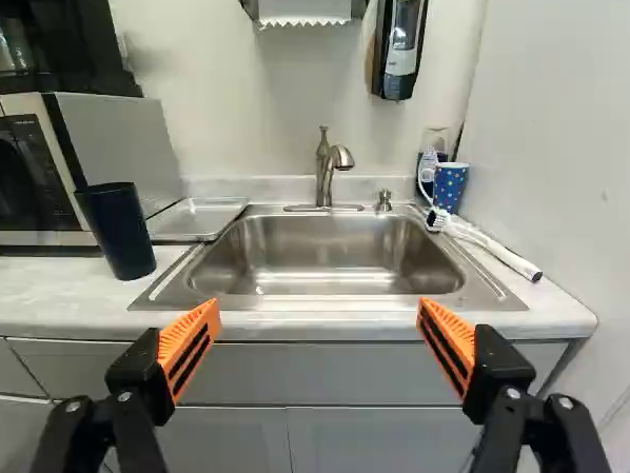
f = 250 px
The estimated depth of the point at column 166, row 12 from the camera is seventy-two centimetres.
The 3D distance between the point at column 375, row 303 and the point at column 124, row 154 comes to sixty-six centimetres.
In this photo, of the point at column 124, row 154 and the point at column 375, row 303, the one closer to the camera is the point at column 375, row 303.
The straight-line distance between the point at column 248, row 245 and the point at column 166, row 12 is sixty-nine centimetres.
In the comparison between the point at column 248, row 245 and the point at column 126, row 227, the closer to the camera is the point at column 126, row 227.
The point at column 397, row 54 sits sixty-seven centimetres from the camera.
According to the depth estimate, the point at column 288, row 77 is seventy-eight centimetres from the camera.
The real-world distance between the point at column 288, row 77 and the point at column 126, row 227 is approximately sixty-two centimetres.
